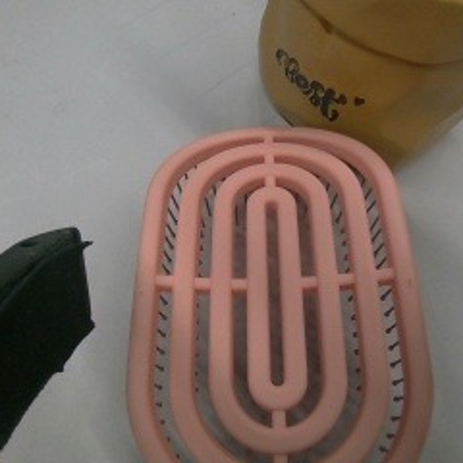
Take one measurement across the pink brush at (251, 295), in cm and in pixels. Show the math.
True size ~ 7.1 cm
Opposite edges: (136, 295), (417, 295)
Size in pixels = 417 - 136 = 281 px
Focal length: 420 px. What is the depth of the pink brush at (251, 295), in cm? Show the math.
Distance from the camera = focal length * true size / size in pixels = 420 * 7.1 / 281 = 10.6 cm
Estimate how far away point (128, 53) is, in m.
0.191
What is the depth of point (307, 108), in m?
0.147
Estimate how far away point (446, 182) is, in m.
0.163
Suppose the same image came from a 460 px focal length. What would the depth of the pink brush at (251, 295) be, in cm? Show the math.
Distance from the camera = focal length * true size / size in pixels = 460 * 7.1 / 281 = 11.6 cm
